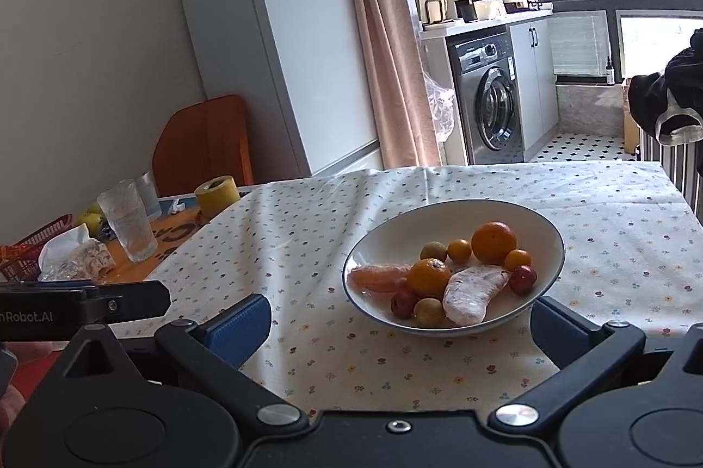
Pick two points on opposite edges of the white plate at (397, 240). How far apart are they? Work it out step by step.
Real size ≈ 19.7 cm
Edge pixels: (344, 285), (564, 251)
Apparent size = √((564 − 344)² + (285 − 251)²) = 223 px
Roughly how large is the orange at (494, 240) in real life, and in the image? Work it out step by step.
Real size ≈ 4.2 cm
Edge pixels: (479, 259), (507, 225)
Apparent size = √((507 − 479)² + (259 − 225)²) = 44 px
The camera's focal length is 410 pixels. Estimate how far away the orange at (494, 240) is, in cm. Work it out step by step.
Depth = focal length × real size ÷ apparent size = 410 × 4.2 ÷ 44 = 39.1 cm
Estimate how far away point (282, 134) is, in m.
1.203
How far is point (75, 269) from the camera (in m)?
0.489
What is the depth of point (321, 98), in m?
1.220
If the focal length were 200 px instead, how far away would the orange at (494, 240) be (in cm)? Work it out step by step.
Depth = focal length × real size ÷ apparent size = 200 × 4.2 ÷ 44 = 19.1 cm
